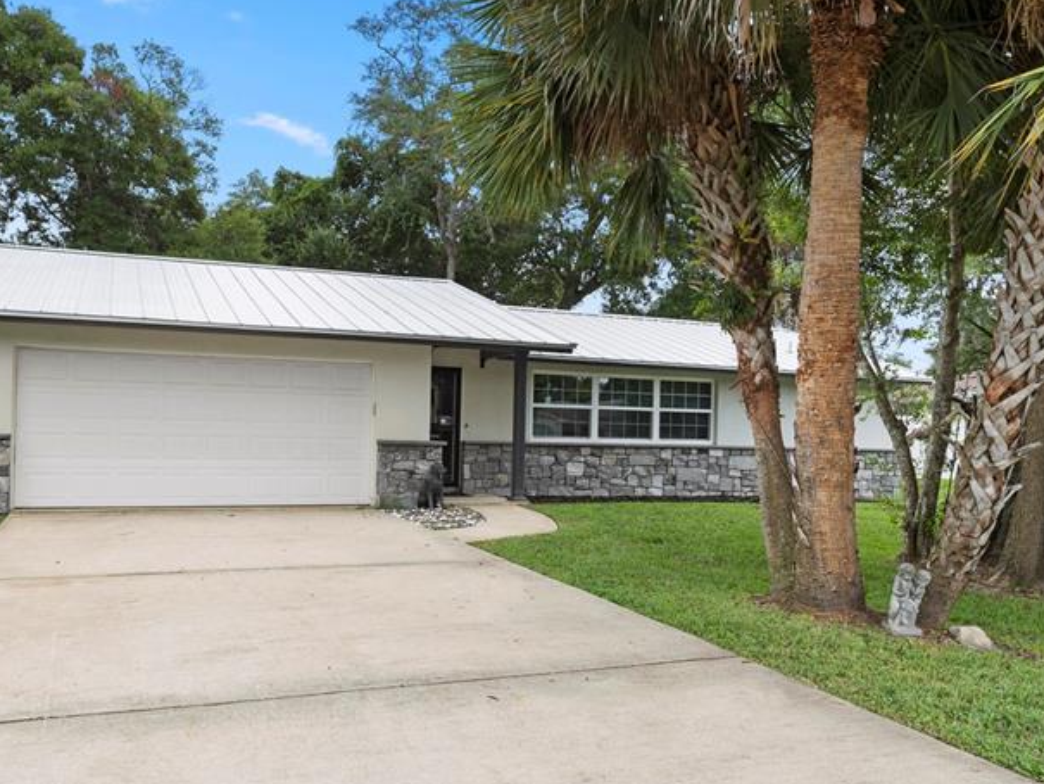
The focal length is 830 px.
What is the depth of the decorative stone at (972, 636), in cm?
531.4
